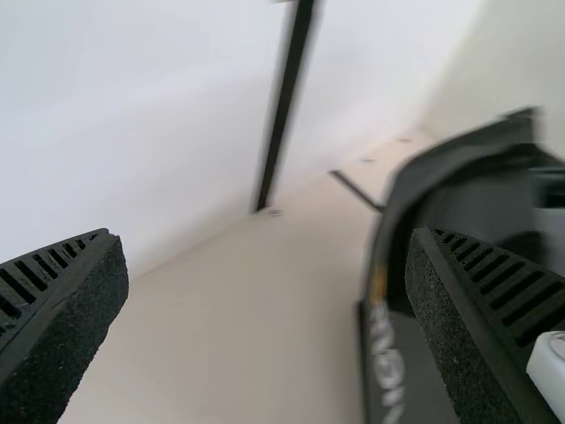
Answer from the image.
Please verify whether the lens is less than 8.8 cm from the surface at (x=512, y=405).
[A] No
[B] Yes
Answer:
B
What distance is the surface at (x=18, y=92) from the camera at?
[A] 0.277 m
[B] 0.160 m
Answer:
A
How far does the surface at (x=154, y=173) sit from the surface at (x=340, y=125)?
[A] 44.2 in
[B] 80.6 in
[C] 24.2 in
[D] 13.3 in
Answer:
D
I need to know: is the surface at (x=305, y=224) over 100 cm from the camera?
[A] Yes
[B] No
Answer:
B
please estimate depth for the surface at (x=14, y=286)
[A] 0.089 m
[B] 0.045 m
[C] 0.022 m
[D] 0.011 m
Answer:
A
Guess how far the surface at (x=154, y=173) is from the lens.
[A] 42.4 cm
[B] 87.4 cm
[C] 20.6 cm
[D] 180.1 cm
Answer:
A
